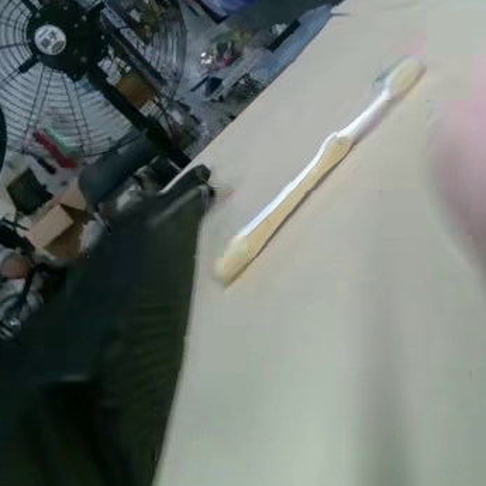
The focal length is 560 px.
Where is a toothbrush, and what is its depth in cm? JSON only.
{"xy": [316, 169], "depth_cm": 33.3}
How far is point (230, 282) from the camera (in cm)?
34.1
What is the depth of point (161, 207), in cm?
8.8
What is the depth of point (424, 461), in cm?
15.0
